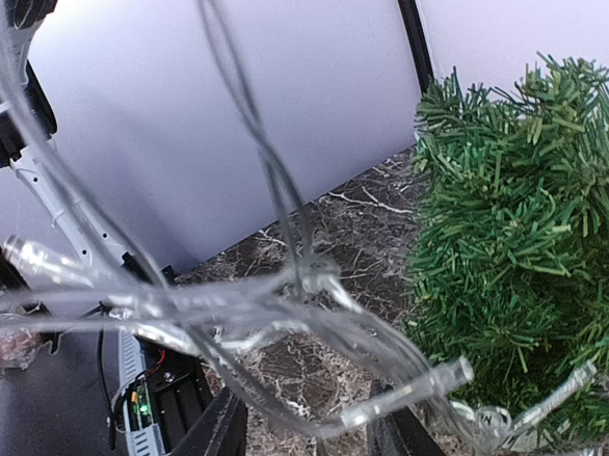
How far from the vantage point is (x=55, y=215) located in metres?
0.361

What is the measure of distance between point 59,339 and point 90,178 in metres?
0.335

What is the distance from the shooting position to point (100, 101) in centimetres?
51.6

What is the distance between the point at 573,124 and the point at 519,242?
0.163 feet

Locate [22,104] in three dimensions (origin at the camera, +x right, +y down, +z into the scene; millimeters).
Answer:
(-346, -149, 323)

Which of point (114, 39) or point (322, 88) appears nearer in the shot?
point (114, 39)

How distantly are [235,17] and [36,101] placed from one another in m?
0.388

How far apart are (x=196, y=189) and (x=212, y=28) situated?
0.304 m

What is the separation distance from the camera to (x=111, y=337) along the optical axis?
0.540m

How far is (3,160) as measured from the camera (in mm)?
320

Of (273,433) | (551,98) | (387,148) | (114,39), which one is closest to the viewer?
(551,98)

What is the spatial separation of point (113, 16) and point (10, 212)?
0.396m

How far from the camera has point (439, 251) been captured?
0.543ft

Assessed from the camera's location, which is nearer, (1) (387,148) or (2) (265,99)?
(2) (265,99)

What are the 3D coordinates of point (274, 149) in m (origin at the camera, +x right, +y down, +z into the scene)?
(-0.059, -0.158, 0.699)

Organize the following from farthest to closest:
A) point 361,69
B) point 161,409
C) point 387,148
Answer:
1. point 387,148
2. point 361,69
3. point 161,409

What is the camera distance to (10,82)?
27.5 centimetres

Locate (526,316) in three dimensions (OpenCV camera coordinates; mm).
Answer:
(88, 35, 119)

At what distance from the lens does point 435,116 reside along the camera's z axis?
157mm

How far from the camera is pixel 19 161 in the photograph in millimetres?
329

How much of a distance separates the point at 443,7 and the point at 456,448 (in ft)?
2.606

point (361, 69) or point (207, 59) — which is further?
point (361, 69)

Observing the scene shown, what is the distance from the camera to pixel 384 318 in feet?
1.355
